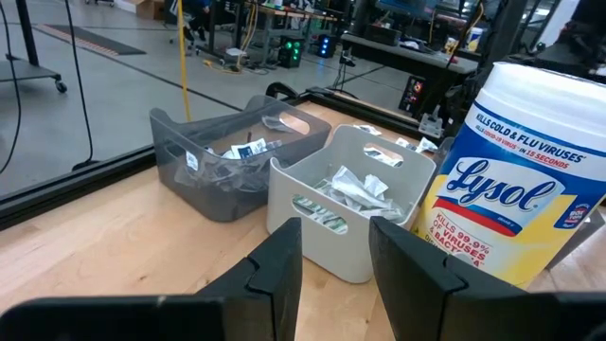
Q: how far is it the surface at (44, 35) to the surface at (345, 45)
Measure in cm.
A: 361.0
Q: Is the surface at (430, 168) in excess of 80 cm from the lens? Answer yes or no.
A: No.
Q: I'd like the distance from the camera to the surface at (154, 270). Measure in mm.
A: 251
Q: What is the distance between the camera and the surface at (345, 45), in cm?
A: 112.8
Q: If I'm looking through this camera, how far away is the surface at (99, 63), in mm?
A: 2863
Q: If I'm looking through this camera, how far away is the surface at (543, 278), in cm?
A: 36.2
